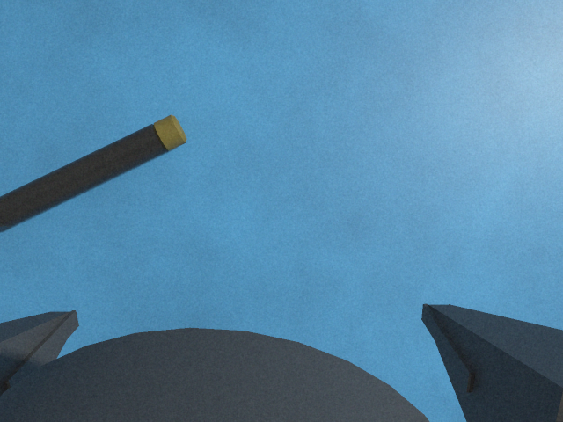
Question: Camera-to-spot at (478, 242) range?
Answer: 17.6 cm

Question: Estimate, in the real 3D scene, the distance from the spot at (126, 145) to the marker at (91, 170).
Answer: 1.7 cm

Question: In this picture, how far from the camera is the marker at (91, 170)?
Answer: 14.9 cm

